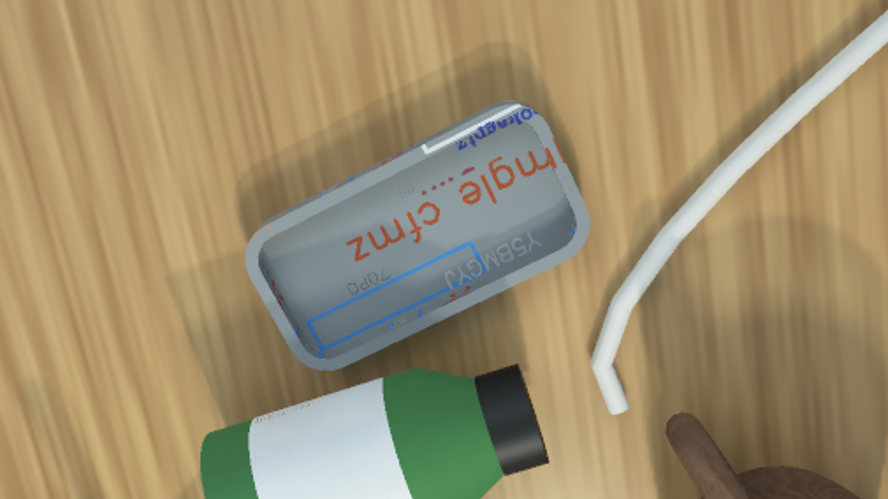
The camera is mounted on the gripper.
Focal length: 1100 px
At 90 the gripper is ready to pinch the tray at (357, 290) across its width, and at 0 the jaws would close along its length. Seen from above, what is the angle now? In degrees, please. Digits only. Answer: 27
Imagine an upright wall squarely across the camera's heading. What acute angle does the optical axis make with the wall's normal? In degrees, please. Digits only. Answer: 77
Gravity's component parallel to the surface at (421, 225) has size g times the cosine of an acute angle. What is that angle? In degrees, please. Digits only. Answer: 90
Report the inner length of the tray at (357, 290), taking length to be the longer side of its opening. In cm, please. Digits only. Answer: 8.7
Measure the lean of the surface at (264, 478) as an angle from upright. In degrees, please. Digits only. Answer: 57
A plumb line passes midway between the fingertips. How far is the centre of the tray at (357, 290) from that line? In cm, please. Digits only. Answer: 1.4
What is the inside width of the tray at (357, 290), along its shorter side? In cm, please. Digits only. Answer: 4.0
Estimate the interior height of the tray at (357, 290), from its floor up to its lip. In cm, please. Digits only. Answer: 0.8
